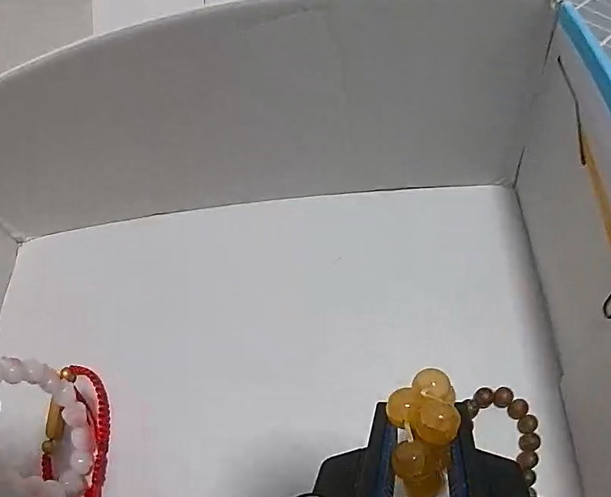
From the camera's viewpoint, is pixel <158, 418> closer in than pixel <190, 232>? yes
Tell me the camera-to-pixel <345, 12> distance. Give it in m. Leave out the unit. 0.17
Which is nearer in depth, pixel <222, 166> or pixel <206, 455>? pixel <206, 455>
